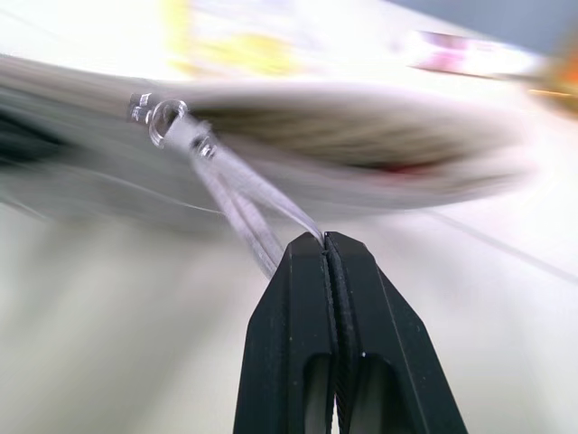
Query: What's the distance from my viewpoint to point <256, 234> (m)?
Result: 0.10 meters
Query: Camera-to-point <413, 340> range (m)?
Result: 0.06 meters
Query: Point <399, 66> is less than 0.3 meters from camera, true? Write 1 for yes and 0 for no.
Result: 0
